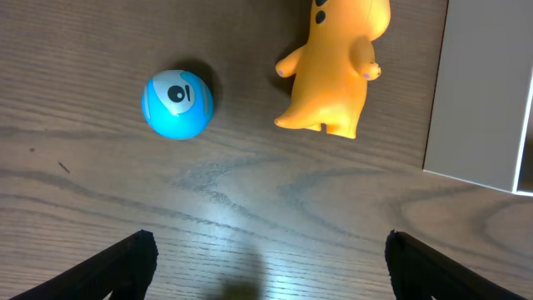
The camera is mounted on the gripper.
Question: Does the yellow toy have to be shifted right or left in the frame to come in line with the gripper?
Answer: Left

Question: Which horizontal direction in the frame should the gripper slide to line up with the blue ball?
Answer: Left

